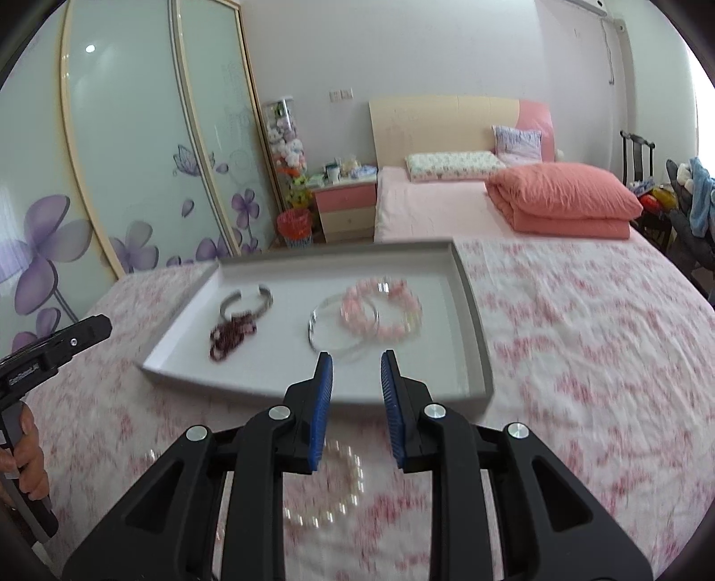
I'm wondering how far the floral tabletop at column 581, row 358 is from the point at column 320, row 209. A rough figure will do.
Answer:
Roughly 194 cm
I'm wondering how far the point at column 246, row 419 is from the point at column 478, row 207. A rough figure will do.
Answer:
Roughly 132 cm
I'm wondering how far the point at column 357, row 172 is from the point at column 285, row 512. A rough figure will do.
Answer:
Roughly 205 cm
I'm wondering how far the point at column 522, row 137 is from the point at column 251, row 301. A rough figure will do.
Answer:
Roughly 215 cm
Out of the point at column 246, row 419 and the point at column 320, row 209, which is closer in?
Answer:
The point at column 246, row 419
The floral tabletop at column 581, row 358: more than 40 cm from the lens or not?
Answer:
No
